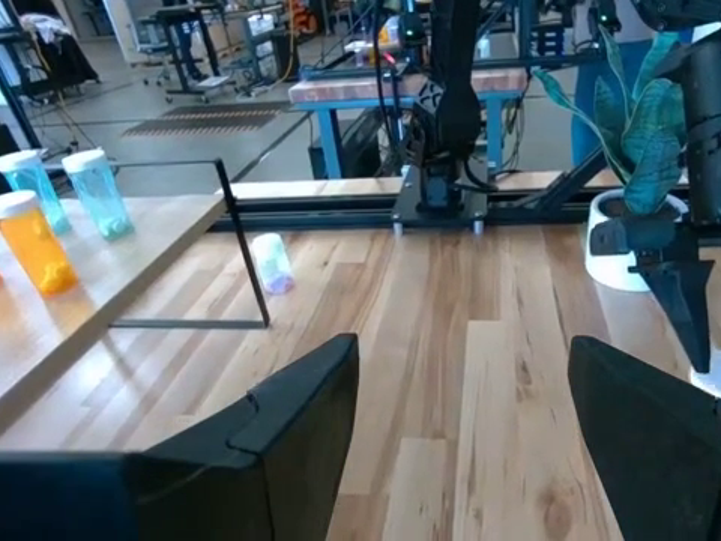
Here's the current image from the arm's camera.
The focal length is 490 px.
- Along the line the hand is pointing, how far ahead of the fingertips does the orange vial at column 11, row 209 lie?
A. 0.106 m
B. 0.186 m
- B
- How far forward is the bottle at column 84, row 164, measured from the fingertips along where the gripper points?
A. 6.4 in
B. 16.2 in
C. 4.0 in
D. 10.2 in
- D
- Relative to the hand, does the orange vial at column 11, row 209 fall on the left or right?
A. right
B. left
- B
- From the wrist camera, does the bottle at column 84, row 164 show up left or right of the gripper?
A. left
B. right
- A
